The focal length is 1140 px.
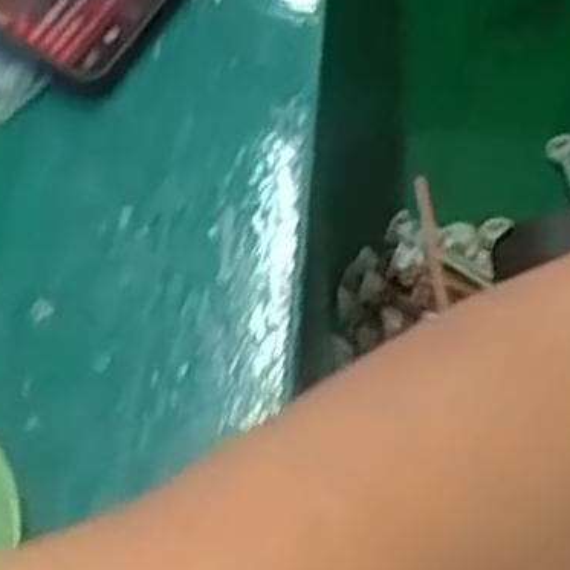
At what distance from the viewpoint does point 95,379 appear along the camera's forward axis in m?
0.354

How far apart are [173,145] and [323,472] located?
216 millimetres

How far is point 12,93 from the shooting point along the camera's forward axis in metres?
0.420

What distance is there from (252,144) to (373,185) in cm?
95.4

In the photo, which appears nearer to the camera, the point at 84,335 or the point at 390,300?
the point at 84,335

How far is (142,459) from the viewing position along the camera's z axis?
33.9cm

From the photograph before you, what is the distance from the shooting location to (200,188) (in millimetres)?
393

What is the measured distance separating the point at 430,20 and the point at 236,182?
85.8 centimetres

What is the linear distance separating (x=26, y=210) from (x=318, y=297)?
65.6cm

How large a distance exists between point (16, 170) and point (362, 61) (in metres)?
0.879

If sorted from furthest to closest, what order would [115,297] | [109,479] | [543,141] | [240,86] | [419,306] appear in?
1. [543,141]
2. [419,306]
3. [240,86]
4. [115,297]
5. [109,479]

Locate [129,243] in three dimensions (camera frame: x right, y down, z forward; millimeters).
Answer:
(-53, -14, 384)

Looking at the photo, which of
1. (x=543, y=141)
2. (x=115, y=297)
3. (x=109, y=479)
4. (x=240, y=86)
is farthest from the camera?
(x=543, y=141)

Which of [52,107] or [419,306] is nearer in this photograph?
[52,107]

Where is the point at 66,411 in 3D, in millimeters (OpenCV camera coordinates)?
(-67, 39, 347)

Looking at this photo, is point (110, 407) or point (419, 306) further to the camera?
point (419, 306)

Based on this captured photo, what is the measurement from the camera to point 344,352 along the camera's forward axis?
44.74 inches

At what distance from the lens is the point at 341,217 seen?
1.358 m

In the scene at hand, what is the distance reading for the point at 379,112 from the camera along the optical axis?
1.289 metres

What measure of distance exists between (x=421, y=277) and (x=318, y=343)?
0.668 ft

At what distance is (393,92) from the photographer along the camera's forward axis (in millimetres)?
1271

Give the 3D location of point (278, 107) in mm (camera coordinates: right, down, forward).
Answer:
(-2, -64, 410)

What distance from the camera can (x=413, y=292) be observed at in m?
1.180
